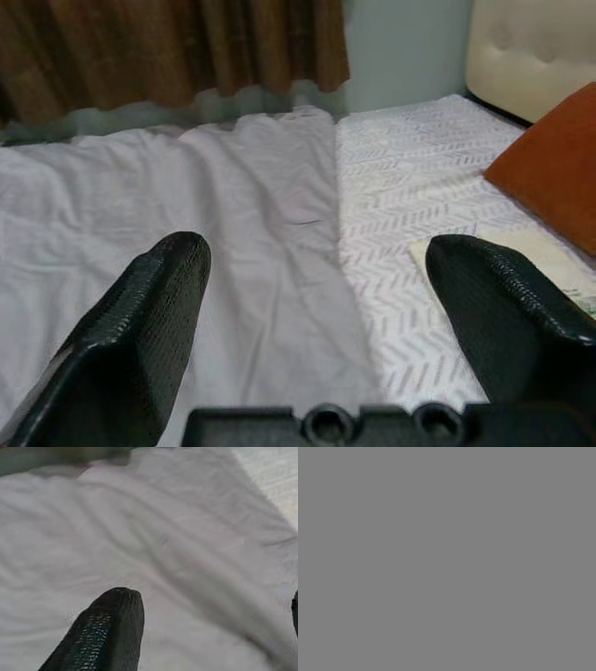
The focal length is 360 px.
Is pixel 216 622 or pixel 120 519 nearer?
pixel 216 622

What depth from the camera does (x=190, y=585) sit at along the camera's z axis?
1.798 feet

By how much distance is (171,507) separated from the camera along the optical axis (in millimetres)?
743

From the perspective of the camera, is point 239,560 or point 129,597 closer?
point 129,597

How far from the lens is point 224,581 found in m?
0.54

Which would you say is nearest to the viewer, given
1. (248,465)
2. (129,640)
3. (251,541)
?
(129,640)

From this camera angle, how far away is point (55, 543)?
70.4 centimetres

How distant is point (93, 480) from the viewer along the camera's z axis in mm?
883

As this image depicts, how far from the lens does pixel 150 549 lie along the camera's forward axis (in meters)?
0.64

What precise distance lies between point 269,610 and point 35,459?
0.76 m

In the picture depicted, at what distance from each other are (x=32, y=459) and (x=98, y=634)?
97.3cm

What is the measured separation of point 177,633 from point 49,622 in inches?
7.46

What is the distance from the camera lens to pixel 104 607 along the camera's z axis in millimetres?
84

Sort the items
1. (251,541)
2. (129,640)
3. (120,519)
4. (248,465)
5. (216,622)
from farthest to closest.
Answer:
(248,465), (120,519), (251,541), (216,622), (129,640)

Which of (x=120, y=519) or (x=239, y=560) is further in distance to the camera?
(x=120, y=519)

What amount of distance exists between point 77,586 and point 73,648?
532mm

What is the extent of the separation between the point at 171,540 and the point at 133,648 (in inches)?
22.11

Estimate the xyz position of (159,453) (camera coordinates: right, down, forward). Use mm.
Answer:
(30, -282, 968)

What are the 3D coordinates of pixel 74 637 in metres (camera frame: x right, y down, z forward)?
(-0.015, 0.016, 0.073)

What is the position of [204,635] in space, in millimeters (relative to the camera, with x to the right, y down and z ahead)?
(74, 101, 463)

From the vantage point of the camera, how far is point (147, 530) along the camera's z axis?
0.69 meters

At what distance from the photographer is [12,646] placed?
20.03 inches

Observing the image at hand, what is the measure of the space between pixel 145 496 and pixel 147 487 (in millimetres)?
39
